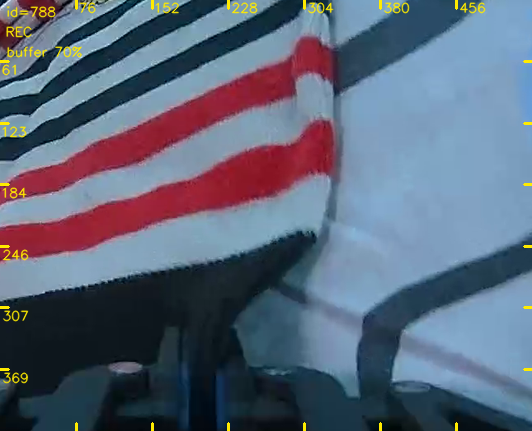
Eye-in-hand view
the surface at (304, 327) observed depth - 15.5 centimetres.
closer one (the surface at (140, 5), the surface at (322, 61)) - The surface at (322, 61).
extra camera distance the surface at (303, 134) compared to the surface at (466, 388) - 6.2 centimetres.
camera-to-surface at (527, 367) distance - 11.8 centimetres.
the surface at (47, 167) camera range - 25.9 centimetres.
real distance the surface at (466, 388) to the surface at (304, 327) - 4.7 centimetres.
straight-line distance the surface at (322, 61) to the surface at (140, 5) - 14.4 centimetres.
